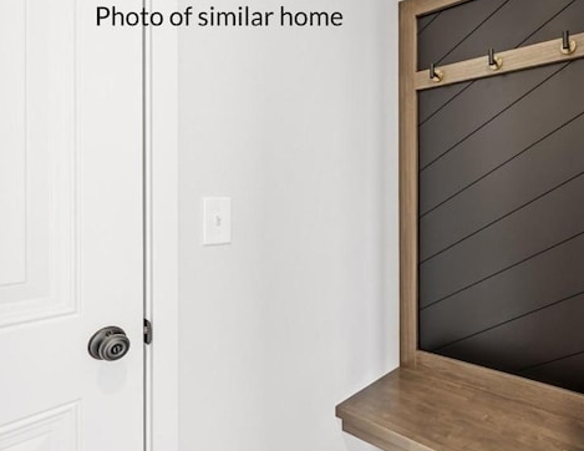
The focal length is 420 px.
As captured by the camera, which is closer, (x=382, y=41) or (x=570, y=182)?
(x=570, y=182)

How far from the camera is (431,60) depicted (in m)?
1.65

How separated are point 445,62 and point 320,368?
48.4 inches

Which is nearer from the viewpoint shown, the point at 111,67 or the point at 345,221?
the point at 111,67

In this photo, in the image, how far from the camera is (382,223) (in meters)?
1.68

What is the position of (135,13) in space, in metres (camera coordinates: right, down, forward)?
(-0.32, -0.44, 0.89)

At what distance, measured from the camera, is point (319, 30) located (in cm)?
135

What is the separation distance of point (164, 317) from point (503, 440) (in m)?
1.05

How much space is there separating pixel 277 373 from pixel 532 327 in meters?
0.90

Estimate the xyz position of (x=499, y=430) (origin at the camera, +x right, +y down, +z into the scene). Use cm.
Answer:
(65, 63, 130)

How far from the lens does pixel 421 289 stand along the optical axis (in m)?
1.74

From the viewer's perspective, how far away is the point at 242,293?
1150mm

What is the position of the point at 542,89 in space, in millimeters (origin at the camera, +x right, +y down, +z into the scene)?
(855, -465, 1372)

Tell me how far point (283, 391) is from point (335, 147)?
79cm

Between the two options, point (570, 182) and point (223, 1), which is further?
point (570, 182)

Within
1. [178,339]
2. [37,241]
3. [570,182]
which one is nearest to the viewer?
[37,241]

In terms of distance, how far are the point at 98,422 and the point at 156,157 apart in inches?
21.9

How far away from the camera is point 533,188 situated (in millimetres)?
1414

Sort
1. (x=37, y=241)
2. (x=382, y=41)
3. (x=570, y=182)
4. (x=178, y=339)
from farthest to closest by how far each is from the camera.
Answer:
(x=382, y=41), (x=570, y=182), (x=178, y=339), (x=37, y=241)

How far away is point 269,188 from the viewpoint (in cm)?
120

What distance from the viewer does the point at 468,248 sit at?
1590mm

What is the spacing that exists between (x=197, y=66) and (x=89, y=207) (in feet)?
1.33

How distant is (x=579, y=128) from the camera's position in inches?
51.2
